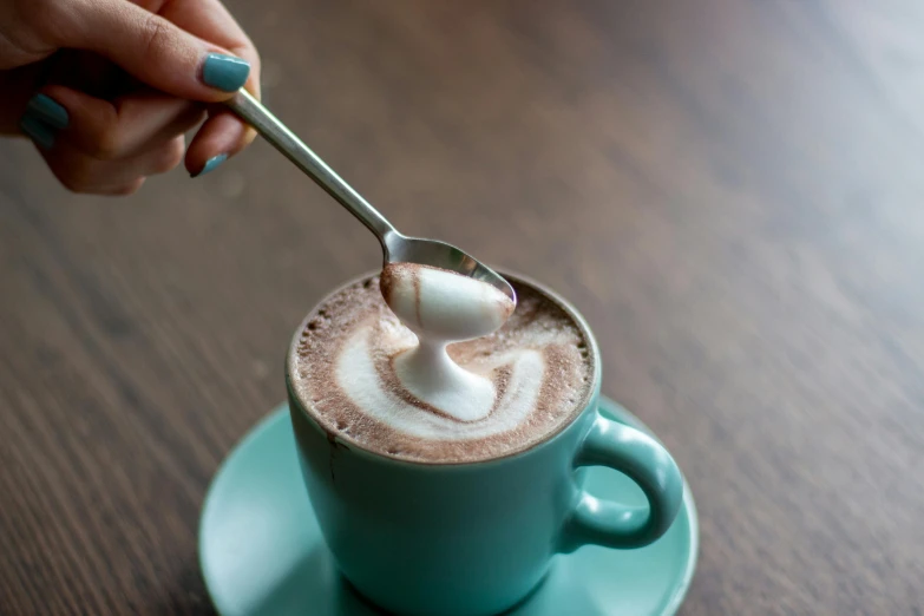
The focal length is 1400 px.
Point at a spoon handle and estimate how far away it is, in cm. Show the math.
Pixel: (308, 162)
Opposite edges: (234, 96), (388, 233)
Span in pixels = √((388 - 234)² + (233 - 96)²) = 206 px
True span ≈ 5.5 cm
Distance from the camera = focal length × true span / span in pixels = 1400 × 5.5 / 206 = 37.4 cm
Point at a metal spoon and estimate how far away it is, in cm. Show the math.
Pixel: (358, 203)
Opposite edges: (228, 102), (516, 300)
Span in pixels = √((516 - 228)² + (300 - 102)²) = 349 px
True span ≈ 9.3 cm
Distance from the camera = focal length × true span / span in pixels = 1400 × 9.3 / 349 = 37.3 cm
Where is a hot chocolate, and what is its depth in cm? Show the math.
Pixel: (441, 366)
Opposite edges: (293, 359), (592, 373)
Span in pixels = √((592 - 293)² + (373 - 359)²) = 299 px
True span ≈ 7.3 cm
Distance from the camera = focal length × true span / span in pixels = 1400 × 7.3 / 299 = 34.2 cm
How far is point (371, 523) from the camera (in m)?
0.334
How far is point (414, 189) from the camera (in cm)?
50.2
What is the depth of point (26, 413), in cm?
41.0
